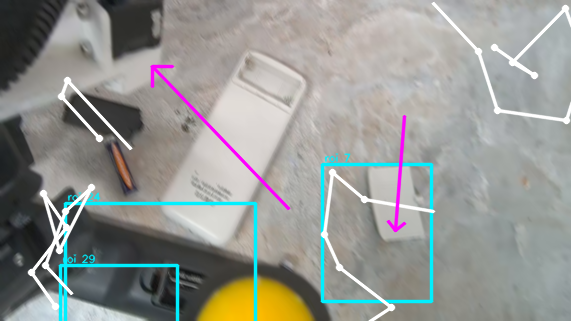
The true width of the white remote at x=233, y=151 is 5.3 centimetres.
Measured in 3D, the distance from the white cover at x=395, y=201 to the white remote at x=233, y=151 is 12.5 centimetres.
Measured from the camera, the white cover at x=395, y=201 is 24.5 centimetres away.
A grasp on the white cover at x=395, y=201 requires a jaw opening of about 3.7 centimetres.
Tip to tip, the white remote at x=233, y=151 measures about 13.3 centimetres.
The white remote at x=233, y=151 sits 23.3 centimetres from the camera.
